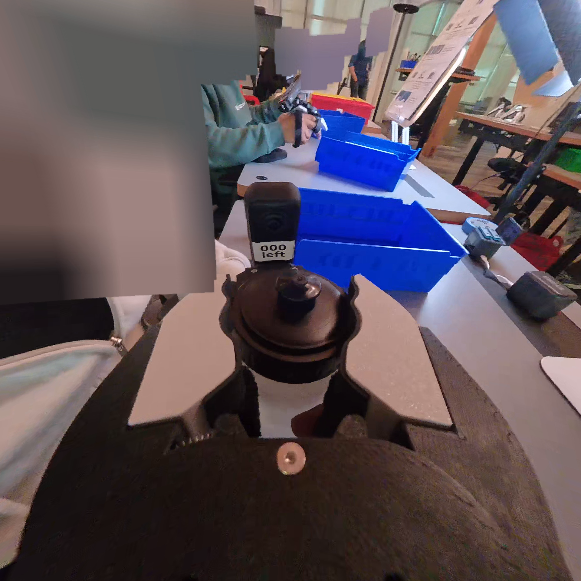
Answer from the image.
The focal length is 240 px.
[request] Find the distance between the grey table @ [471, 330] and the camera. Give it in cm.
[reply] Around 41.4 cm.
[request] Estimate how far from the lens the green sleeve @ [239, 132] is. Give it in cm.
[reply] 77.5 cm or so.
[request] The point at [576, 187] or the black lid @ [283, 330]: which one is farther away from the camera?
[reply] The point at [576, 187].
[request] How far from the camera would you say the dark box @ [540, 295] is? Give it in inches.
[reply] Somewhere near 17.3 in.
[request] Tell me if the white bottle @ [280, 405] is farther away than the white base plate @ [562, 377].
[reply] no
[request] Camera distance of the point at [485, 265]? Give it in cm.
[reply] The camera is 56.1 cm from the point at [485, 265].
